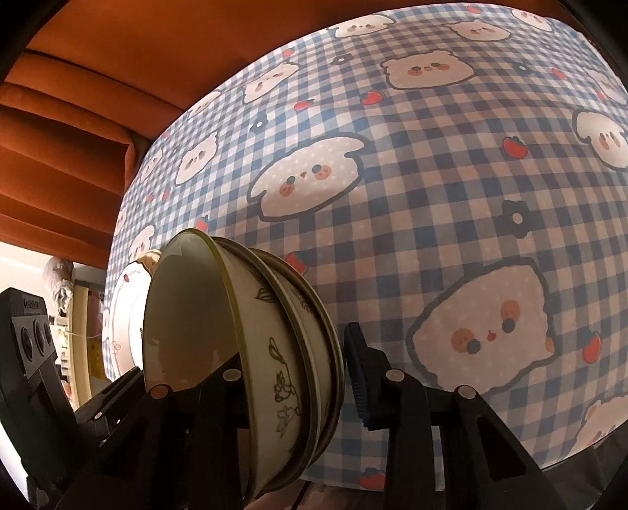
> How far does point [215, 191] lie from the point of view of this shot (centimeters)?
26.3 centimeters.
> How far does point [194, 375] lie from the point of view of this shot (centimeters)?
13.3 centimeters.
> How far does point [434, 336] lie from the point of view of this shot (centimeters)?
13.3 centimeters.
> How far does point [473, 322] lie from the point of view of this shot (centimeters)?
12.3 centimeters.
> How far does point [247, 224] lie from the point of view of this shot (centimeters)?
22.4 centimeters.
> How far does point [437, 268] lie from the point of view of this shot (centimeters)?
14.1 centimeters.
